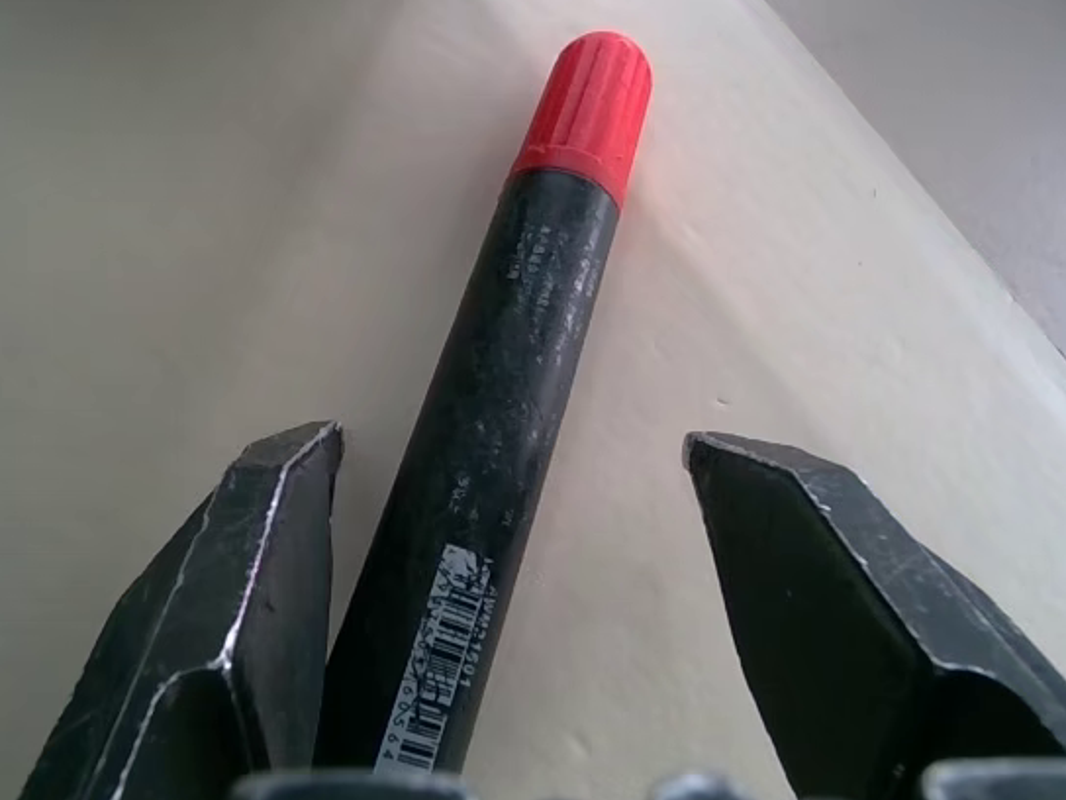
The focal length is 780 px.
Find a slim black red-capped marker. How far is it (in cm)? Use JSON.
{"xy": [416, 642], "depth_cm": 8.7}
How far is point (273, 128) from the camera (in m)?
0.125
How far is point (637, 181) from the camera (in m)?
0.140
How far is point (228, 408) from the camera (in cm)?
10.7
